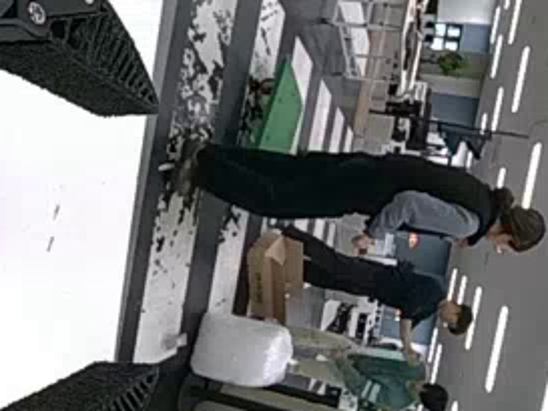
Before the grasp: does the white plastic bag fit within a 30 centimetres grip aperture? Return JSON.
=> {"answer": false}
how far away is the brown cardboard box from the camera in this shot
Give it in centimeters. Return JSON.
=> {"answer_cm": 329.3}
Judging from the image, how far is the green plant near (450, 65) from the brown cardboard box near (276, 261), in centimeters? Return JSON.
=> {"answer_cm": 838.2}
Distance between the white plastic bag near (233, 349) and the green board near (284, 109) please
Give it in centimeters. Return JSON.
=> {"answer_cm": 154.9}
